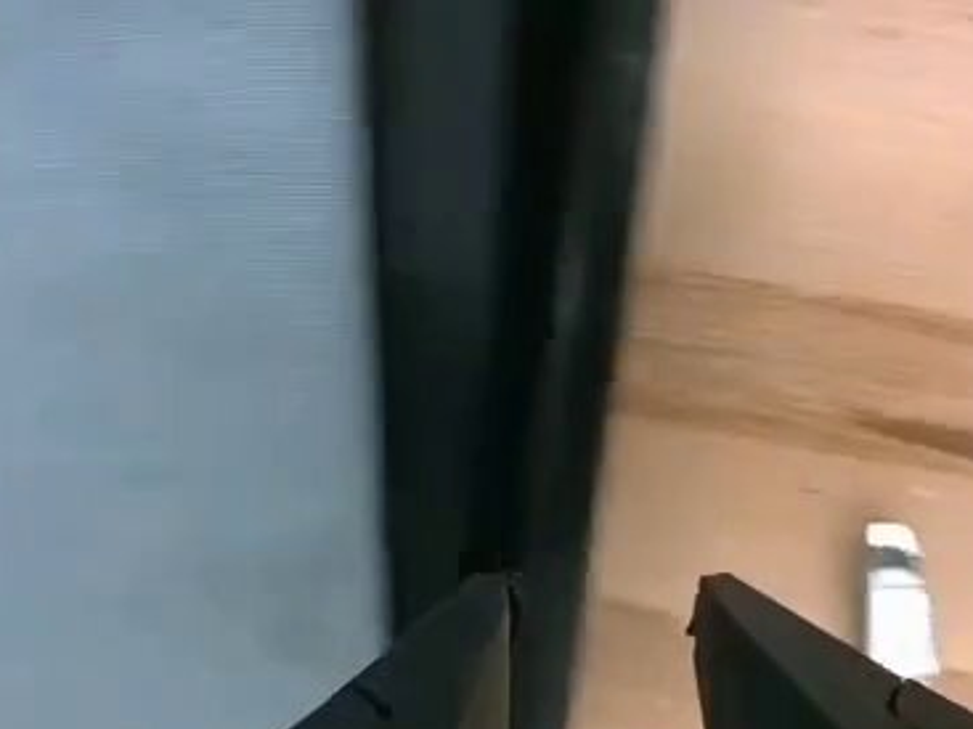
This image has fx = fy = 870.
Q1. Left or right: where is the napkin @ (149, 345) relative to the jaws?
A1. Left.

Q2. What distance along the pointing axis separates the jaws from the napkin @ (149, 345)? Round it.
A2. About 4 cm.

